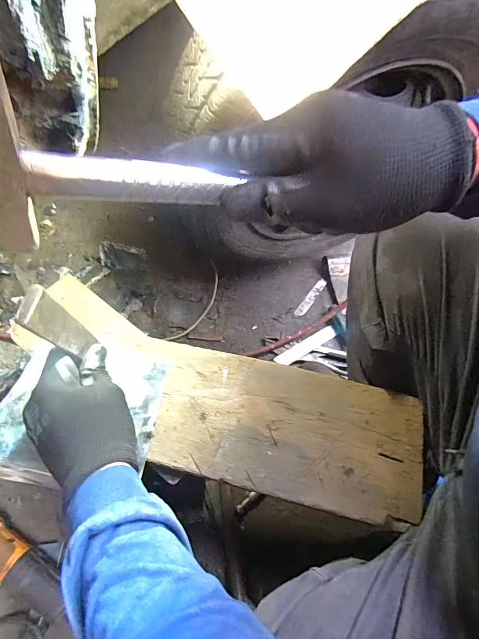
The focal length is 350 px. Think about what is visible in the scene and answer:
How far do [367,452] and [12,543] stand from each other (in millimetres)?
555

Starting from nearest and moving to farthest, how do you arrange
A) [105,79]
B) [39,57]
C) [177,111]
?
[39,57]
[177,111]
[105,79]

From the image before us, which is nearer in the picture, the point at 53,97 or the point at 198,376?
the point at 53,97

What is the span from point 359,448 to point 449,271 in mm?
220

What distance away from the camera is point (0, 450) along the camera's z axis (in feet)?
1.143

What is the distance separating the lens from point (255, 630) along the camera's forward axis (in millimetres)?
199

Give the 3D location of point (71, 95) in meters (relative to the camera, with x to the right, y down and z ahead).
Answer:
(-0.163, -0.215, 0.334)

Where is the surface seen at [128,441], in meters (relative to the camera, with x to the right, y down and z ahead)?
(-0.098, 0.108, 0.293)

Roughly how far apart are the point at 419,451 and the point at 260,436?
0.194m

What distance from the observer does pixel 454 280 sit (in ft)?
1.246

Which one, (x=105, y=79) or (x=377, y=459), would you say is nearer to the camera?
(x=377, y=459)

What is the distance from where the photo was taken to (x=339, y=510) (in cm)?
38.4

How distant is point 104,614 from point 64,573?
4.3cm

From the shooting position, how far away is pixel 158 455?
1.246ft

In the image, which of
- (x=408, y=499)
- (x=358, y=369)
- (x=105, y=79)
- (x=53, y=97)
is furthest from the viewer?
(x=105, y=79)

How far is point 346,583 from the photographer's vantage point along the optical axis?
29.9 centimetres

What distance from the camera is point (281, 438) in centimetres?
41.1

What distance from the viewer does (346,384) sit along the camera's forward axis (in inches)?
17.87

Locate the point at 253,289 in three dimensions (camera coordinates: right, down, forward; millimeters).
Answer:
(30, -70, 846)

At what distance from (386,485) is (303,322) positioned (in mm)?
455

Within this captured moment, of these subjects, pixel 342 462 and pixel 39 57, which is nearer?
pixel 39 57

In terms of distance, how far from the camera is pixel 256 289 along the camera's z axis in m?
0.848

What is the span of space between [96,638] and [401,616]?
22.5 centimetres
